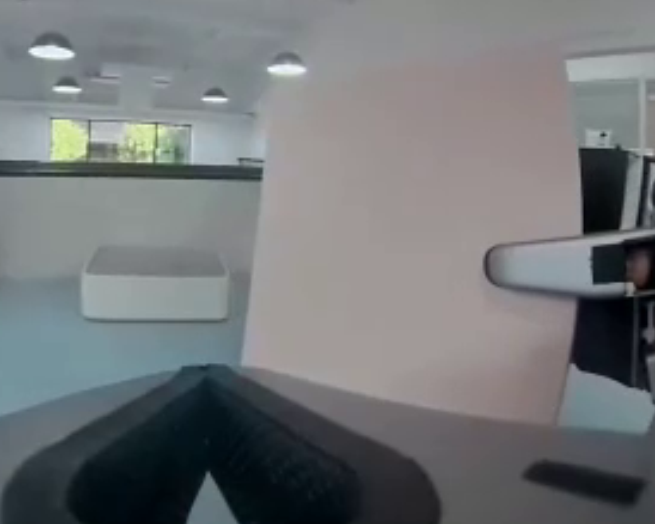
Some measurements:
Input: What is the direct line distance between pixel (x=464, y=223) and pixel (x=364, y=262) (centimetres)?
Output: About 6.9 cm
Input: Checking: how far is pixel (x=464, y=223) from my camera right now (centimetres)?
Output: About 23.9 cm
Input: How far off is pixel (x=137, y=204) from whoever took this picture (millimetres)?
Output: About 688 mm
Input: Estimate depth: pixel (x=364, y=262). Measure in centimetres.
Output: About 25.6 cm
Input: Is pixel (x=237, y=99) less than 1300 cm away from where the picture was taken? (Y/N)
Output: Y
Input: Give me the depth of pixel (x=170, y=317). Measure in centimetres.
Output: About 58.0 cm
